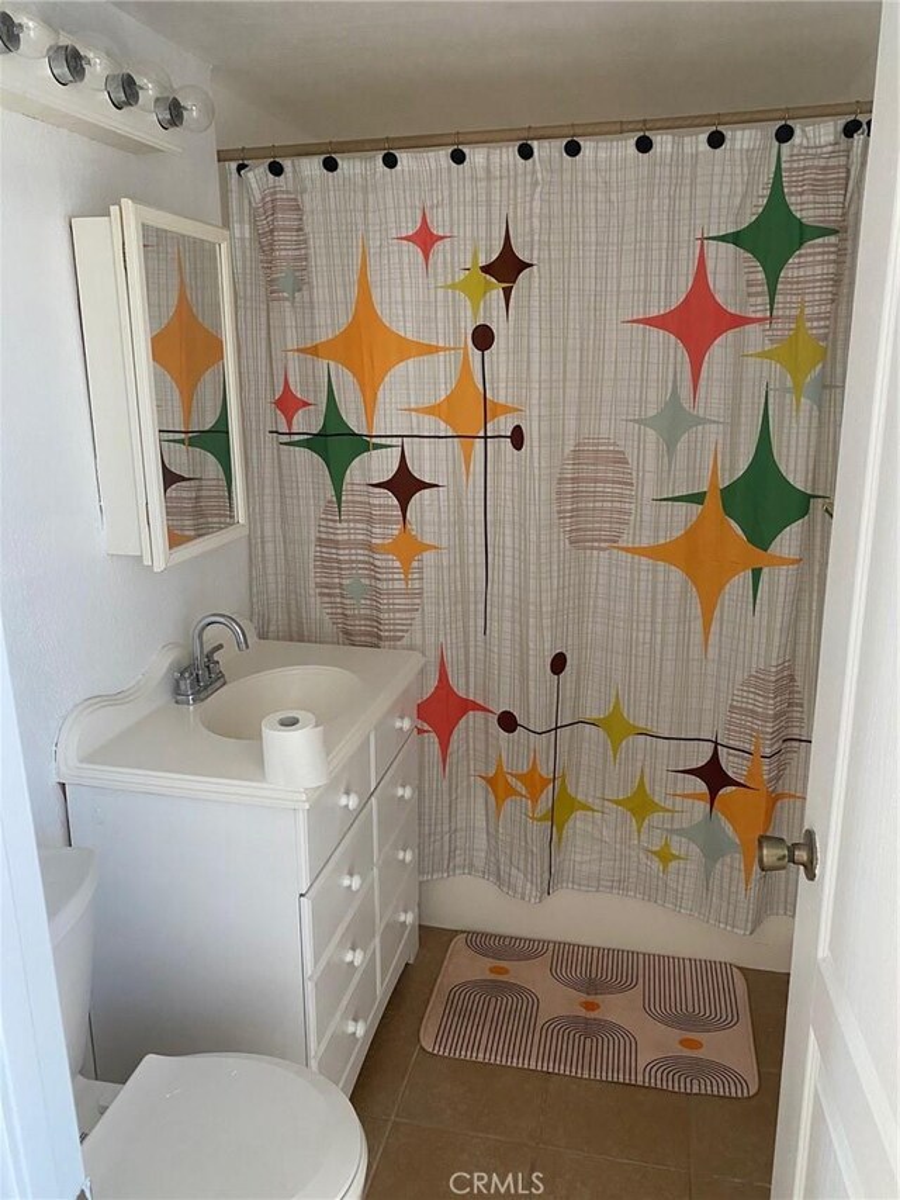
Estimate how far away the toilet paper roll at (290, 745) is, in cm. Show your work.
Edge pixels: (294, 710), (294, 789)
Real span ≈ 13.9 cm
Apparent span = 789 - 710 = 79 px
Focal length ≈ 940 px
Distance = focal length · real span / apparent span = 940 · 13.9 / 79 = 165.4 cm
